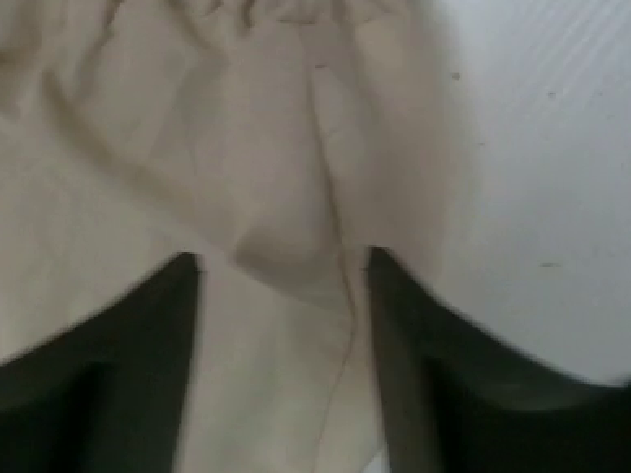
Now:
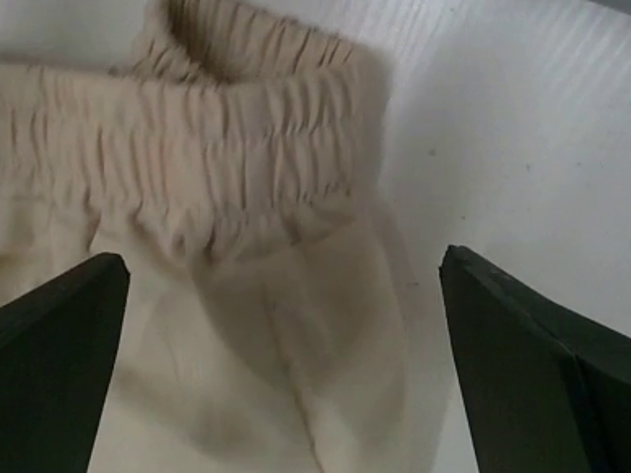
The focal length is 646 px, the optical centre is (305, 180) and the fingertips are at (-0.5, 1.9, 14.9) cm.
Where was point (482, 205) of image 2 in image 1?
[501, 131]
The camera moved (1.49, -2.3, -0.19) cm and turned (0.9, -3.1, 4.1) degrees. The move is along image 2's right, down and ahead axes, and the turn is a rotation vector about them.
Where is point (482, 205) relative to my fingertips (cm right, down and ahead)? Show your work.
Match in image 1: (501, 131)
Lens distortion: small
Corrected for the turn = (501, 131) rotated by (-0.9, 3.1, -4.1) degrees = (536, 125)
Parallax in y = 125 - 205 = -80 px
Pixels from centre = 125 - 180 = -55 px
Depth = (focal length * move down - pixels from centre * move ahead) / parallax = (646 * (-2.3) - (-55) * (-0.19)) / (-80) = (-1485.8 - 10.45) / (-80) = -1496.25 / (-80) = 18.7 cm
Right of the camera = (x - centre x) * depth / focal length = (482 - 305) * 18.7 / 646 = 5.1 cm
Down from the camera = (y - centre y) * depth / focal length = (205 - 180) * 18.7 / 646 = 0.7 cm
From the fingertips = (right, down, depth) - fingertips = (5.1, 0.7, 18.7) - (-0.5, 1.9, 14.9) = (5.6, -1.2, 3.8) cm
Between the fingers? no
